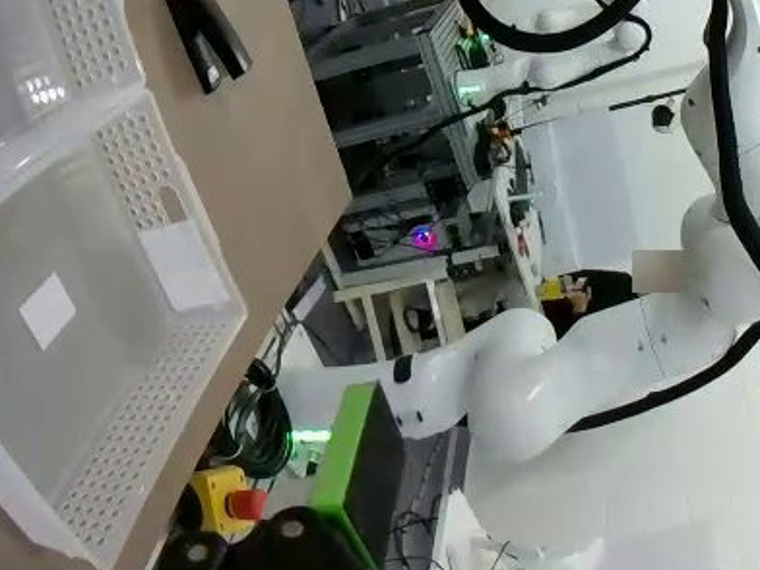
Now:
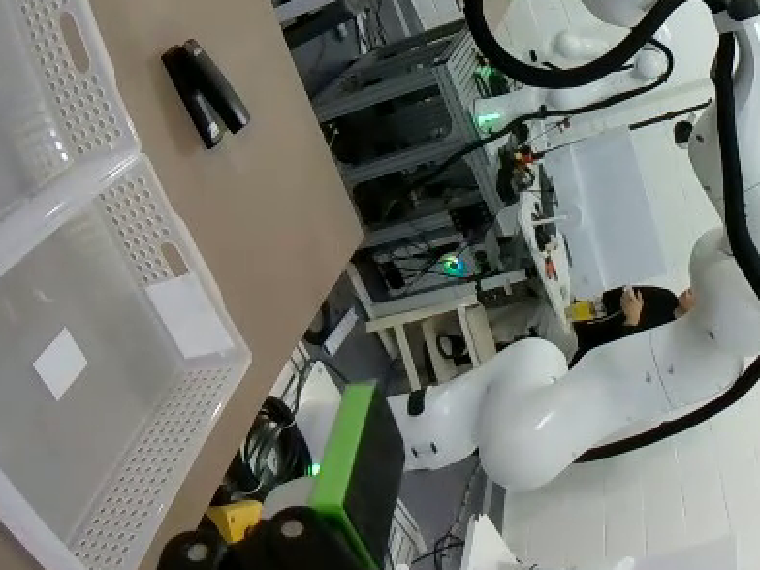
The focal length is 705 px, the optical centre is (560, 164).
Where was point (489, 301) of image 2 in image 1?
[459, 276]
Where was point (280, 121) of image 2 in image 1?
[276, 72]
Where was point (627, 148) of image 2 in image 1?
[603, 128]
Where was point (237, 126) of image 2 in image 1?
[238, 72]
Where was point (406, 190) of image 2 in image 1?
[380, 161]
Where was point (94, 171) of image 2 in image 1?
[93, 106]
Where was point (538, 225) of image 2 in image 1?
[512, 201]
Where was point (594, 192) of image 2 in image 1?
[570, 171]
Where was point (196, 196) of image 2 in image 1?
[192, 143]
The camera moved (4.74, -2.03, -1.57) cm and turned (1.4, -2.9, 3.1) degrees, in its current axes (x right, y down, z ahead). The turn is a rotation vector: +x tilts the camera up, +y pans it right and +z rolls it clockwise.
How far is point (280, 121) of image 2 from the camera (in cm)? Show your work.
Same point in image 1: (276, 72)
Lens distortion: too large to triangulate
Estimated depth ≈ 89.9 cm
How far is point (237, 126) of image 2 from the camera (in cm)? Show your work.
Same point in image 1: (238, 72)
Lens distortion: too large to triangulate
Estimated depth ≈ 71.2 cm
